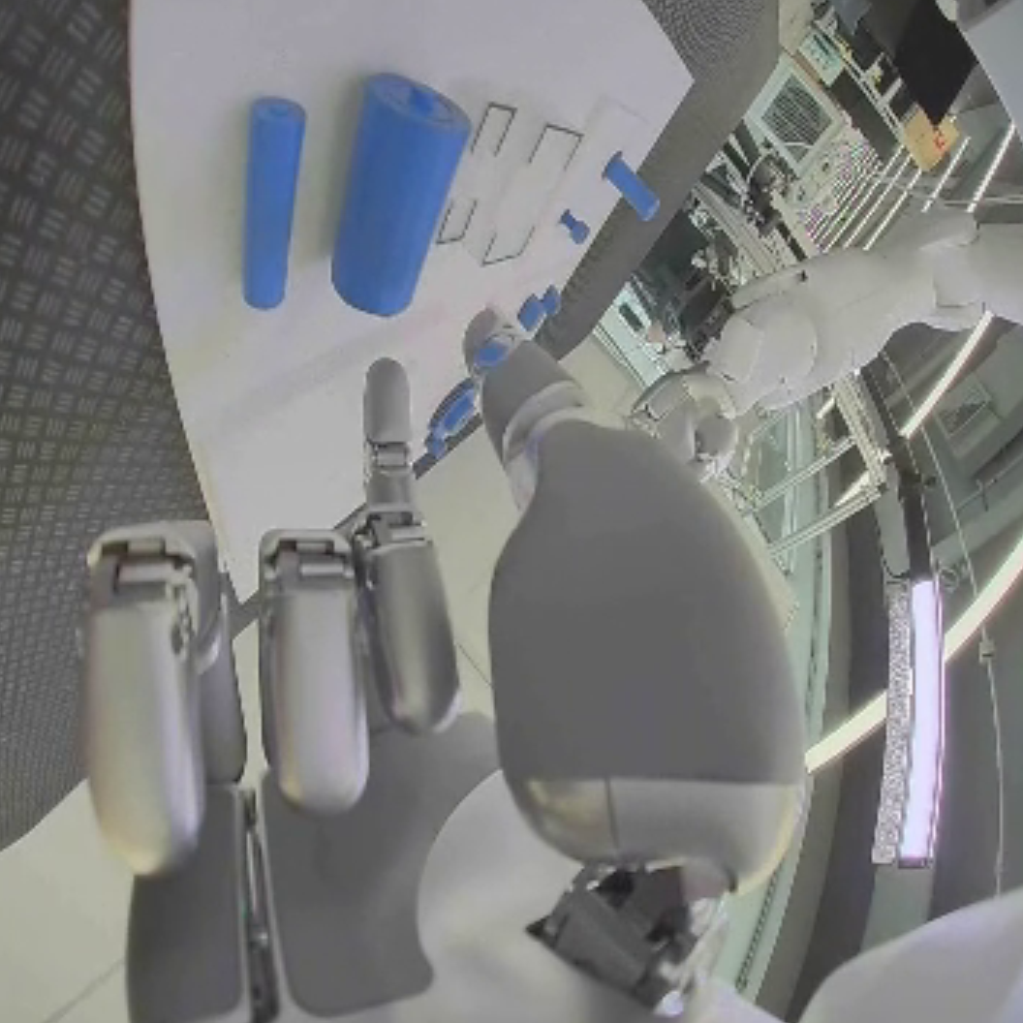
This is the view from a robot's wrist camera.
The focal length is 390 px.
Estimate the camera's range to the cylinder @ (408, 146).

9.4 cm

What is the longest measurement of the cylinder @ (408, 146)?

6.6 cm

